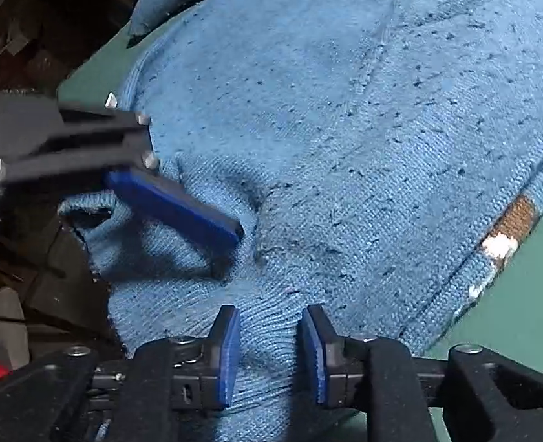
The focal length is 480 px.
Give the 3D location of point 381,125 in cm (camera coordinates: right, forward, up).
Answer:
(4.3, 18.2, 3.7)

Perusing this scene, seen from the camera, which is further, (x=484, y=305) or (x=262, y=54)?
(x=262, y=54)

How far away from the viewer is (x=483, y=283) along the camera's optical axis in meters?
0.142

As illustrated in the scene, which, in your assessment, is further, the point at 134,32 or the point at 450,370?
the point at 134,32

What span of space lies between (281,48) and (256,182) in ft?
0.350

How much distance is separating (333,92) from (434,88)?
59mm

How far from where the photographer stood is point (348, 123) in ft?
0.643

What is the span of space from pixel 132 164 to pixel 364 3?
0.163 m

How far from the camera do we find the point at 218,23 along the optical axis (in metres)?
0.333

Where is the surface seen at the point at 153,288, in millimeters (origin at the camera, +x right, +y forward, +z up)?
(-50, 200, -29)

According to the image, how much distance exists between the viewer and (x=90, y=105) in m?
0.202

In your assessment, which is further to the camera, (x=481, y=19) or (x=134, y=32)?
(x=134, y=32)

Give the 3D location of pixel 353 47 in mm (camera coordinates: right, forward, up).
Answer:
(42, 237, 90)

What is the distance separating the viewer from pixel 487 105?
0.517ft

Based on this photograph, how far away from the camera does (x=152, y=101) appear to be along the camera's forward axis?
1.001 feet

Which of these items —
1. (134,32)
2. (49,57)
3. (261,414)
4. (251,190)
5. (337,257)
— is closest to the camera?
(261,414)

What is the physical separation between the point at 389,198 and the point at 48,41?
2.566m

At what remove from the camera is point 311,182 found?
0.184m

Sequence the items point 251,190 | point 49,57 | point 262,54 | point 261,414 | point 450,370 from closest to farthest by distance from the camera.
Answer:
point 450,370
point 261,414
point 251,190
point 262,54
point 49,57

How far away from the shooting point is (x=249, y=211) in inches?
8.21

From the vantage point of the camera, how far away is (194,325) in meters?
0.176

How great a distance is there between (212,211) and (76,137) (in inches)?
2.56

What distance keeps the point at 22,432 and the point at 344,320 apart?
112 millimetres
